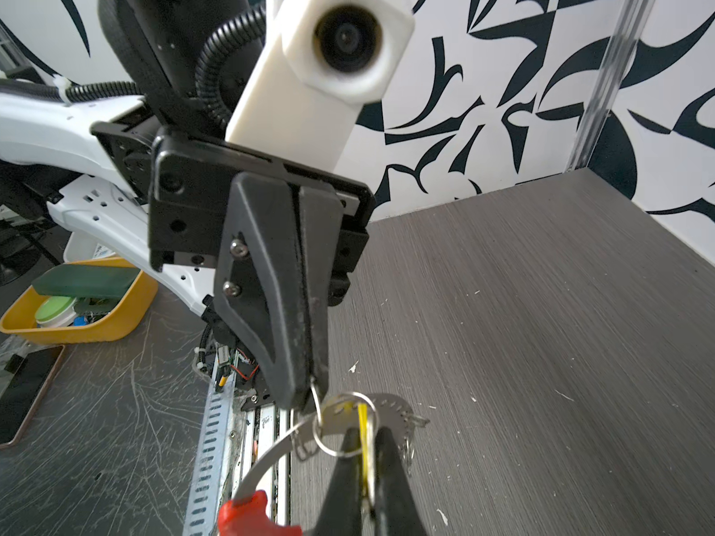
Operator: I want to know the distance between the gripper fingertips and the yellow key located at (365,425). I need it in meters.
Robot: The gap is 0.008 meters.
